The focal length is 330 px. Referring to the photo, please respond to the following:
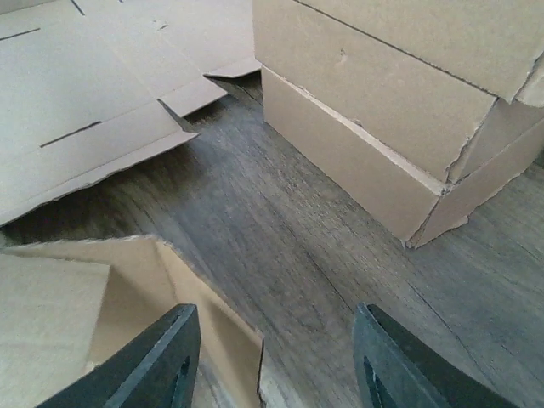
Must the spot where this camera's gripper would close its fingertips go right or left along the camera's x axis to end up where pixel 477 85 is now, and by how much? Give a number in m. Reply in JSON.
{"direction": "right", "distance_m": 0.091}

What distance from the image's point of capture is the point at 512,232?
245 millimetres

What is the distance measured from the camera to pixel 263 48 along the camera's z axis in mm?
262

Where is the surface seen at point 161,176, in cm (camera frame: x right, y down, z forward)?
(-9.5, -2.4, 28.9)

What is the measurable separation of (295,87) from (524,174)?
20.8cm

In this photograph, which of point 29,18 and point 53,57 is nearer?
point 53,57

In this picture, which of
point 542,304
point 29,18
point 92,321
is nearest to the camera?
point 92,321

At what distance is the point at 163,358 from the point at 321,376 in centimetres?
14.8

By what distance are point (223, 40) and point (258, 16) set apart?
0.647ft

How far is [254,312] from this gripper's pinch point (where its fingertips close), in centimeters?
12.5

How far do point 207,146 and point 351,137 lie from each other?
14.0cm

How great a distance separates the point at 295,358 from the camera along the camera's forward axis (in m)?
0.20

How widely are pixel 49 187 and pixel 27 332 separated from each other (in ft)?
0.73

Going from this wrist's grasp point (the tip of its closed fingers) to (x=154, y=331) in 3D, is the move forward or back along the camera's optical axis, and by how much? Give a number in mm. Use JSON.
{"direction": "back", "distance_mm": 22}

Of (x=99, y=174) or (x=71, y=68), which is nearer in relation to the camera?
(x=99, y=174)

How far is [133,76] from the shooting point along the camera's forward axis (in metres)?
0.38

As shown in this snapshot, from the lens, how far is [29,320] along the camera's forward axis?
98 mm

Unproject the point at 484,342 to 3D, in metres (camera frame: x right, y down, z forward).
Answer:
(0.130, 0.084, 0.199)

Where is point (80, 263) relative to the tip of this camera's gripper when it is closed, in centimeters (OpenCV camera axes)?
(-6.6, -1.5, 1.5)

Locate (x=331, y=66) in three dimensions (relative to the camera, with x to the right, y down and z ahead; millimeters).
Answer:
(40, -89, 214)

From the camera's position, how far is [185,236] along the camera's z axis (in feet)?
0.82

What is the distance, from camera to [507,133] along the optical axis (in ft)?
0.62

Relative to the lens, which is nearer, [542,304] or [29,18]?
[542,304]

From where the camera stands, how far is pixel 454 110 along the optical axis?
0.16m

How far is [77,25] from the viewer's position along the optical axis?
1.521 ft

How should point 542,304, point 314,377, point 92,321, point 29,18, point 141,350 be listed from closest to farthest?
1. point 141,350
2. point 92,321
3. point 314,377
4. point 542,304
5. point 29,18

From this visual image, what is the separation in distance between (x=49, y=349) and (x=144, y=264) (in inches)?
1.40
